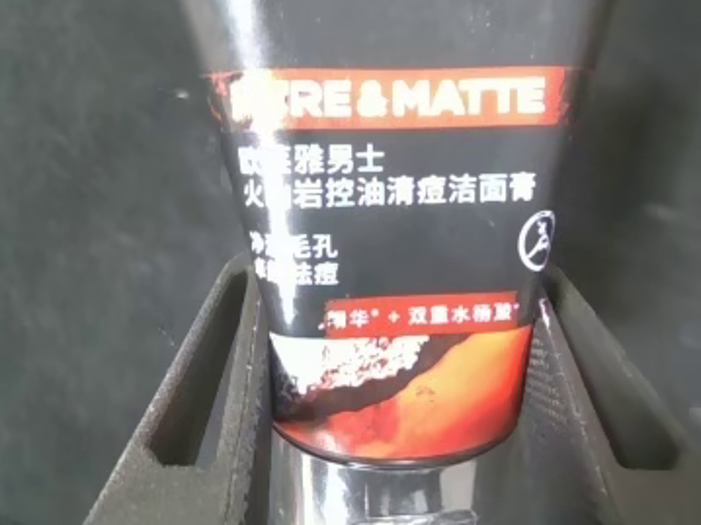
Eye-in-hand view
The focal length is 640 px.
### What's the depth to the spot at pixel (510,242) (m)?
0.101 m

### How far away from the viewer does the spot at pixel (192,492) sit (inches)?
3.1 in

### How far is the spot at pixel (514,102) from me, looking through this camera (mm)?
93 mm

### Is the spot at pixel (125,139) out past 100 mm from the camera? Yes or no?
Yes

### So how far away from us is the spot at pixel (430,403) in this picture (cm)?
10.7 cm

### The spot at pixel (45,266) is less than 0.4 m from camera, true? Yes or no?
Yes

